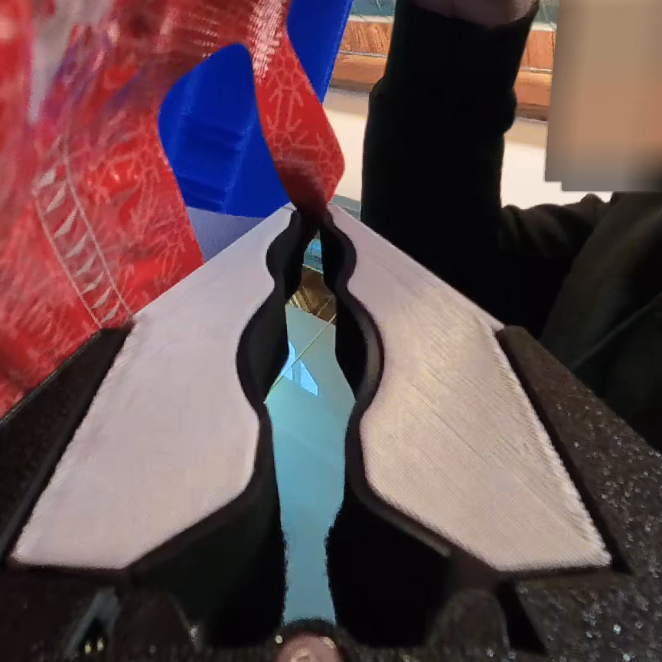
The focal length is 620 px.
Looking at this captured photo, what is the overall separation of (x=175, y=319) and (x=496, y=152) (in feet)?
1.088

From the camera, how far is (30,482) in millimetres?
73

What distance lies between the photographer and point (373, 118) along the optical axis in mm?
384

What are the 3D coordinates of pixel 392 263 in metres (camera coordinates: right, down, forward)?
(0.011, -0.013, 0.110)

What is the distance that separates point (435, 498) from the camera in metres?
0.072

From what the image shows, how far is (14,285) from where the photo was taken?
0.361 ft

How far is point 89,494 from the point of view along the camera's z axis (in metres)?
0.072

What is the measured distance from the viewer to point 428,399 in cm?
8.4

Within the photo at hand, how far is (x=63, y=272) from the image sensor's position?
4.73 inches

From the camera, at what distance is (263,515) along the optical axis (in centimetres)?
7.3

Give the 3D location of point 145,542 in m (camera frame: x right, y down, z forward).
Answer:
(-0.020, 0.022, 0.067)

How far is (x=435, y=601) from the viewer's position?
0.073 metres

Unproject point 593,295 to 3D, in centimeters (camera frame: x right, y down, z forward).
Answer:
(15.4, -2.2, 36.6)
